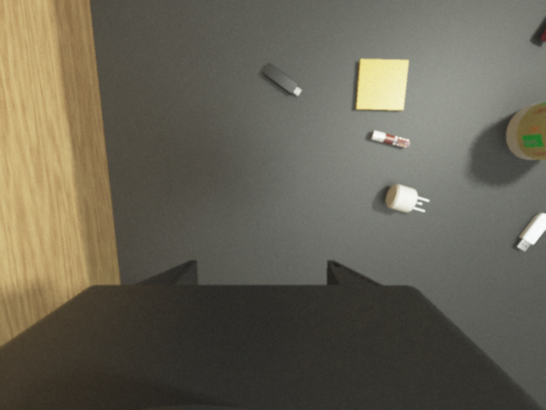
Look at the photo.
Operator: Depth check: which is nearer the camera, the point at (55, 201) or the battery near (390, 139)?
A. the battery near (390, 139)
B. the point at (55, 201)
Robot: A.
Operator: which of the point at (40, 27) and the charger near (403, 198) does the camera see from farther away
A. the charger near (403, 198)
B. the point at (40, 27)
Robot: B.
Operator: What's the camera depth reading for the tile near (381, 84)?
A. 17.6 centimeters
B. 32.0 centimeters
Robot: B.
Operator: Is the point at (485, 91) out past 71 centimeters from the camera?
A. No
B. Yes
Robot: A.
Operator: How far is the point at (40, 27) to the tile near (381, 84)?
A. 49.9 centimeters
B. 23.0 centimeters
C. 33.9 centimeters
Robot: A.
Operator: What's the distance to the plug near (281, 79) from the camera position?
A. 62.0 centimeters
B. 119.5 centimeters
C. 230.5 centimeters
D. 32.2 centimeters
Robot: D.
